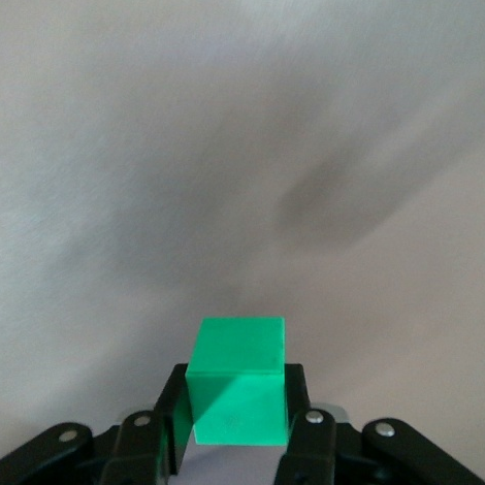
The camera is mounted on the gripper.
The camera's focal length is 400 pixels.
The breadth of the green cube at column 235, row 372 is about 3.4cm.
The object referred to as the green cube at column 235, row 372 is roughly 4.8cm long.
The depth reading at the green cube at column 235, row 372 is 14.2cm.
